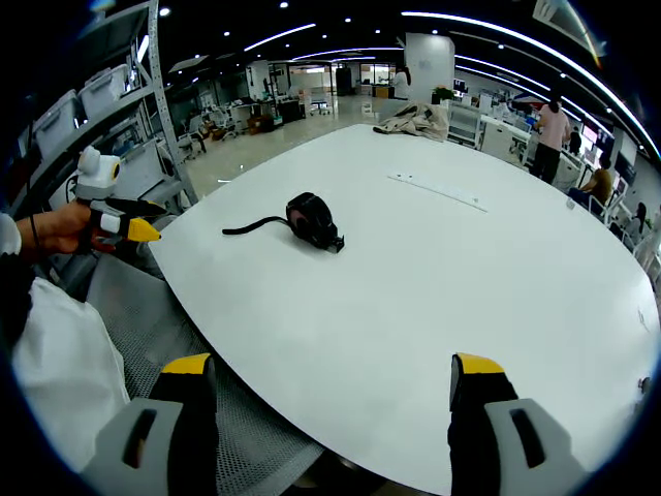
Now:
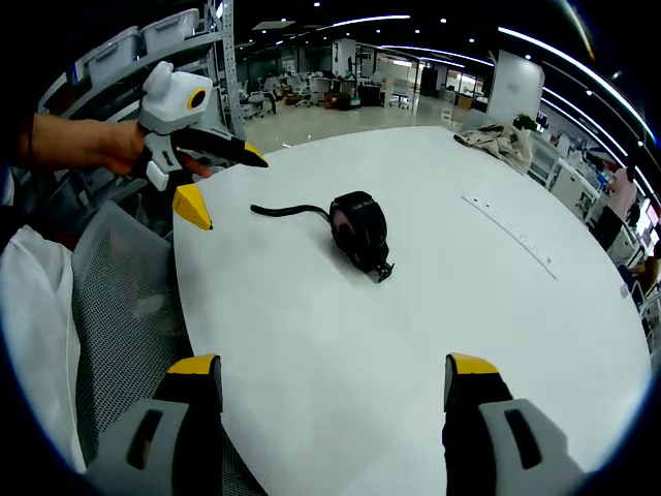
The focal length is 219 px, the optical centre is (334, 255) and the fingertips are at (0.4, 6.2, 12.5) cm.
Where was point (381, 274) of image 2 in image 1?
[337, 245]
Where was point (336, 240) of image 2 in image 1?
[296, 234]
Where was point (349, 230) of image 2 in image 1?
[304, 221]
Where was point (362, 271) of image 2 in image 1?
[322, 249]
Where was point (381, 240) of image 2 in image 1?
[329, 221]
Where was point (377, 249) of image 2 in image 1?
[328, 229]
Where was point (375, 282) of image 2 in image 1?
[334, 253]
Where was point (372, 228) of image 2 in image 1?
[320, 214]
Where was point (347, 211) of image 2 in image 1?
[299, 207]
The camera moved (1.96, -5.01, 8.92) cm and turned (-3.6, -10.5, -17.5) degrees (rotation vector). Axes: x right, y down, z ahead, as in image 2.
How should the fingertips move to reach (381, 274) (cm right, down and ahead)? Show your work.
Same point in image 1: (337, 245)
Lens distortion: small
Without the rotation = (337, 245) rotated by (3.6, 10.5, 17.5) degrees = (382, 239)
Shift in y = 239 − 274 = -35 px
Pixels from centre = 239 − 255 = -16 px
Depth = (focal length × move down − pixels from centre × move ahead) / shift = (219 × (-5.01) − (-16) × 8.92) / (-35) = (-1097.19 − (-142.72)) / (-35) = -954.47 / (-35) = 27.3 cm
Right of the camera = (x − centre x) × depth / focal length = (381 − 334) × 27.3 / 219 = 5.9 cm
Down from the camera = (y − centre y) × depth / focal length = (274 − 255) × 27.3 / 219 = 2.4 cm
From the fingertips = (right, down, depth) − fingertips = (5.9, 2.4, 27.3) − (0.4, 6.2, 12.5) = (5.5, -3.8, 14.8) cm
Would the fingertips close on that exact spot? no
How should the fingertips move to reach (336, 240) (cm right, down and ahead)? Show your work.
Same point in image 1: (296, 234)
Lens distortion: small
Without the rotation = (296, 234) rotated by (3.6, 10.5, 17.5) degrees = (346, 216)
Shift in y = 216 − 240 = -24 px
Pixels from centre = 216 − 255 = -39 px
Depth = (focal length × move down − pixels from centre × move ahead) / shift = (219 × (-5.01) − (-39) × 8.92) / (-24) = (-1097.19 − (-347.88)) / (-24) = -749.31 / (-24) = 31.2 cm
Right of the camera = (x − centre x) × depth / focal length = (336 − 334) × 31.2 / 219 = 0.3 cm
Down from the camera = (y − centre y) × depth / focal length = (240 − 255) × 31.2 / 219 = -2.1 cm
From the fingertips = (right, down, depth) − fingertips = (0.3, -2.1, 31.2) − (0.4, 6.2, 12.5) = (-0.1, -8.3, 18.7) cm
Would the fingertips close on that exact spot? no
